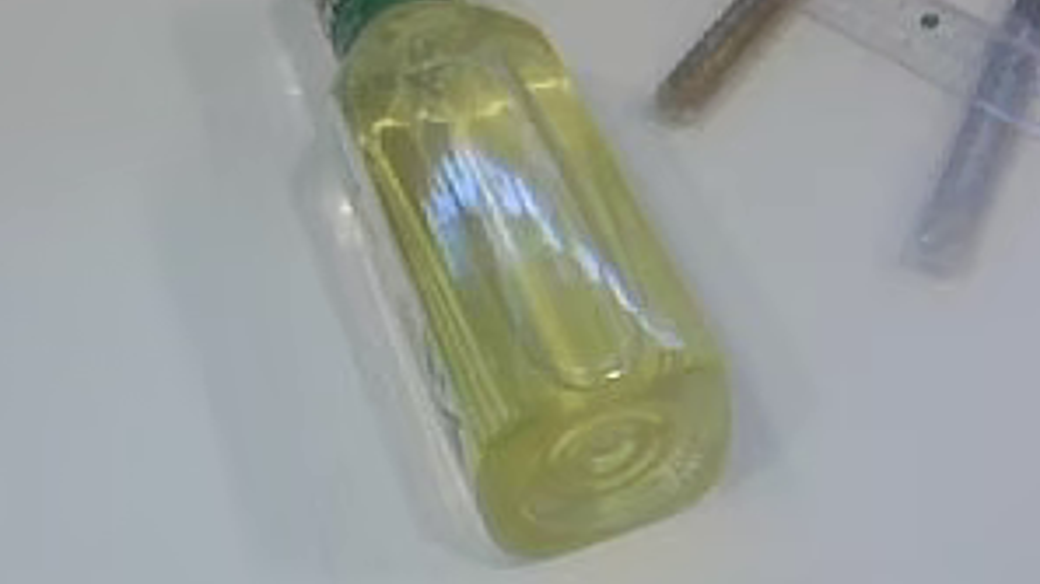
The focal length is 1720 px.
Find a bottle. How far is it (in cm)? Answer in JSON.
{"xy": [572, 365], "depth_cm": 36.9}
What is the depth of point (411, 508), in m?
0.41
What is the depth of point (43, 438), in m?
0.43
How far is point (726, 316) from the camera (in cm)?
44.9
